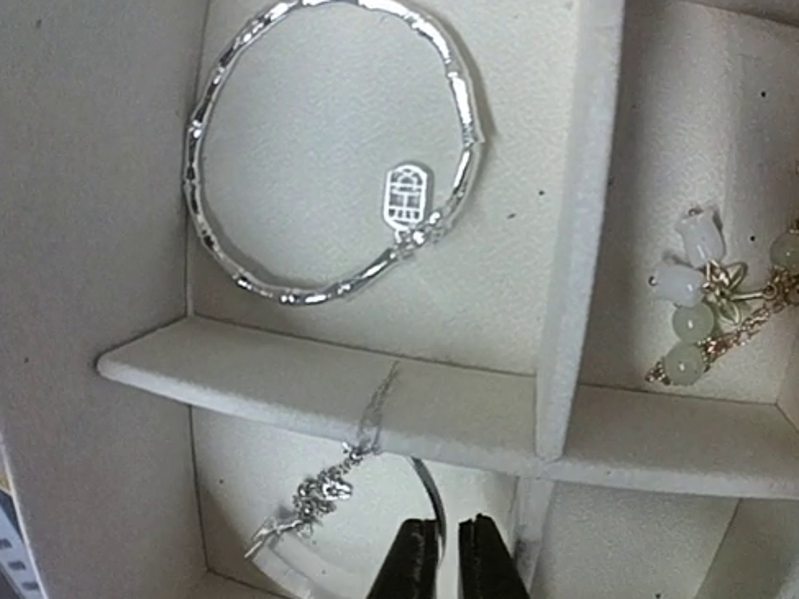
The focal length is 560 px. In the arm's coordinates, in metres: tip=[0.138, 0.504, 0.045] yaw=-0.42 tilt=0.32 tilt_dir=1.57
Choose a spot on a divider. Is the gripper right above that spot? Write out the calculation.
Divider: at (601, 23)
Going straight down, the gripper lands at: (463, 472)
Gap right in the image ≈ 0.021 m
Gap up in the image ≈ 0.085 m
Image right, in the arm's axes = (cos(yaw), sin(yaw)) = (cos(-0.42), sin(-0.42)) = (0.913, -0.408)
Image up, in the arm's axes = (-sin(yaw), cos(yaw)) = (0.408, 0.913)
Move = gap right × image right + gap up × image up = 0.021 × (0.913, -0.408) + 0.085 × (0.408, 0.913) = (0.054, 0.069) m
Target = tip + move = (0.138, 0.504) + (0.054, 0.069) = (0.192, 0.573) m
Length of the move = √(0.054² + 0.069²) = 0.088 m
Lined up (within 0.02 m)? 0.088 ≥ 0.02, so no
